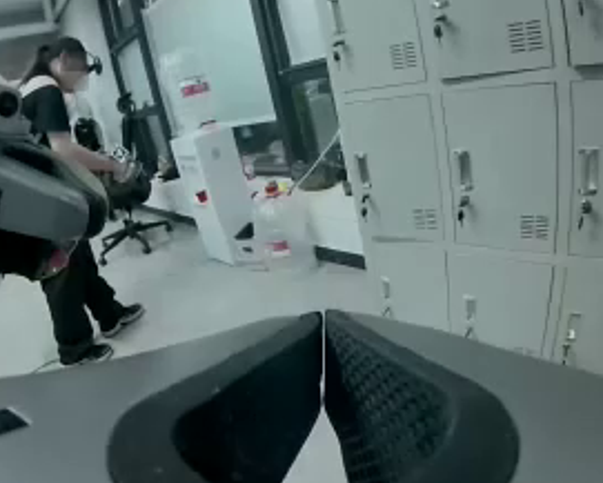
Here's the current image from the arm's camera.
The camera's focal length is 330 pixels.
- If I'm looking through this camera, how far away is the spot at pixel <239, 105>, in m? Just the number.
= 2.38
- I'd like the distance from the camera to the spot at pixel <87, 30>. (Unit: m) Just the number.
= 3.16
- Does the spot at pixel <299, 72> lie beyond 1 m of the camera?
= Yes.
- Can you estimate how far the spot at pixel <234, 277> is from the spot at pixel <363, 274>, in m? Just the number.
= 0.79
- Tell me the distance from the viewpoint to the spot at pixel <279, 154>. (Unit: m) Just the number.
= 2.38
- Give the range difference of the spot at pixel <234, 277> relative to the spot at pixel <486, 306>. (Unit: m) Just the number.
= 1.14
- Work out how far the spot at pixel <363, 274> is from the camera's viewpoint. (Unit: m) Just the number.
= 1.75
